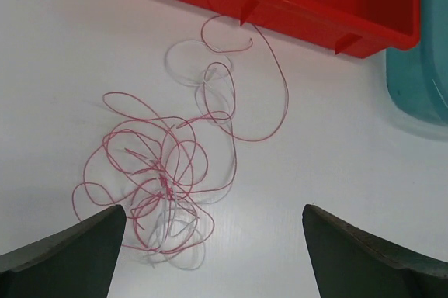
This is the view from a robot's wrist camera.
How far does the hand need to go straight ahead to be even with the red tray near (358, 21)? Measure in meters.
0.277 m
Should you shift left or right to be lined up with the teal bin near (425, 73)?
right
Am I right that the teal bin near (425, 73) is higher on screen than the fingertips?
yes
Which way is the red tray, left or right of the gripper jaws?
right
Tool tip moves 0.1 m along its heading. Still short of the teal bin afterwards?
yes
